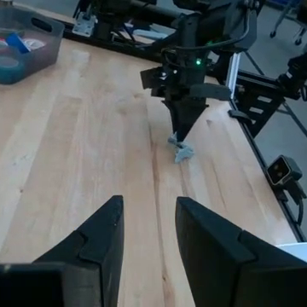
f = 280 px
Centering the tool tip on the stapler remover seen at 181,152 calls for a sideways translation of 9.4 cm to the right.
